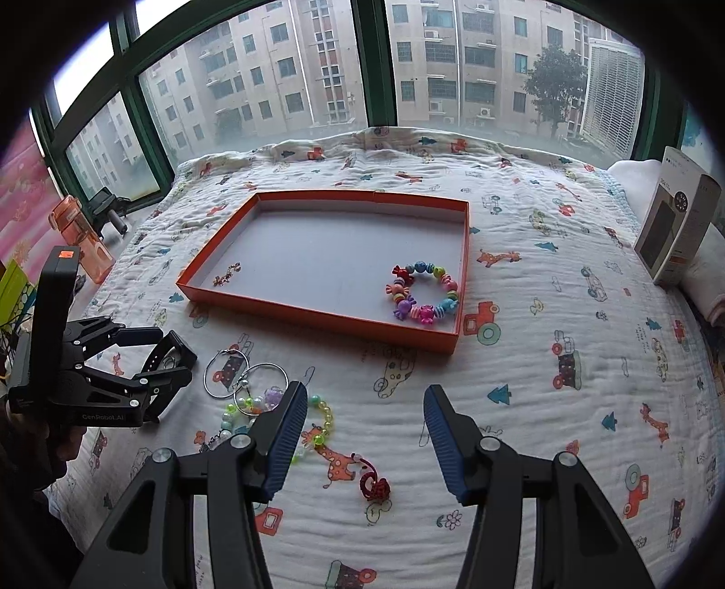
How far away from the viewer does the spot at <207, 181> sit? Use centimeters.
Roughly 50.5 centimeters
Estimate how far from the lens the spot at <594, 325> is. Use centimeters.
Roughly 20.0 centimeters
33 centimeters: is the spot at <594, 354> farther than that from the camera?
Nope
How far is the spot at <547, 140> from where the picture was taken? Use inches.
Roughly 15.7 inches
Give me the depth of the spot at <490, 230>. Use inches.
Roughly 11.7 inches
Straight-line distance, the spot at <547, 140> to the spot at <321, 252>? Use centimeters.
Roughly 52.4 centimeters
